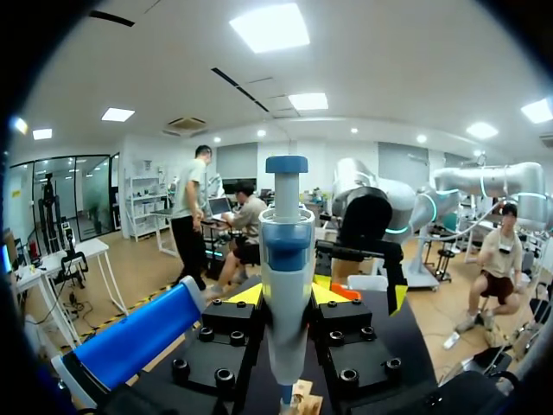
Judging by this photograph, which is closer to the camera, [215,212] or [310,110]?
[215,212]

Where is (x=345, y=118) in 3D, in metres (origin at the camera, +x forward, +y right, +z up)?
(3.216, 1.227, 1.997)

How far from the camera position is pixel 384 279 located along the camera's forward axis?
5.218 ft

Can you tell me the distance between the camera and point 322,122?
351.4cm

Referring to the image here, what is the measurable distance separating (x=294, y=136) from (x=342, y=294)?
4.935 metres

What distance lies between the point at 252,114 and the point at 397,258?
390.1 cm

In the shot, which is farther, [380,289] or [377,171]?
[377,171]

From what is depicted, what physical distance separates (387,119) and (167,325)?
4.208 metres

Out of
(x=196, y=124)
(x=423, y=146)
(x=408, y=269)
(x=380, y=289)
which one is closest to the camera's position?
(x=380, y=289)

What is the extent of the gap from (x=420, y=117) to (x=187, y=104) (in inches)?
167.75

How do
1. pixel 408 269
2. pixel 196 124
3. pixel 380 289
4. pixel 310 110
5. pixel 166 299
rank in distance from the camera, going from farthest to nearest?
pixel 196 124 > pixel 310 110 > pixel 408 269 > pixel 380 289 > pixel 166 299

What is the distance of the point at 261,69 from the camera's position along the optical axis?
1722 mm

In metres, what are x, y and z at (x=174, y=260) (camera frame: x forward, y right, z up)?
(2.549, -1.791, -0.727)

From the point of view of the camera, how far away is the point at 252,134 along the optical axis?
456.2 cm

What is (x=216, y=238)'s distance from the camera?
2.729 m

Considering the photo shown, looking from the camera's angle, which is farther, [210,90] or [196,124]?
[196,124]

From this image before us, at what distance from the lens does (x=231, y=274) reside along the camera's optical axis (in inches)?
70.91

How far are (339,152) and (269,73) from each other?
3.556 meters

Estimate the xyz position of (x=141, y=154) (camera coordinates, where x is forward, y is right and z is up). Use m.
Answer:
(3.375, -3.610, 1.554)

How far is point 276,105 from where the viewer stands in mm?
2912

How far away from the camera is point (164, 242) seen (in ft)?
10.587

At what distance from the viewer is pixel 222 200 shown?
2400mm

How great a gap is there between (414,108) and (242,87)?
284.3 cm
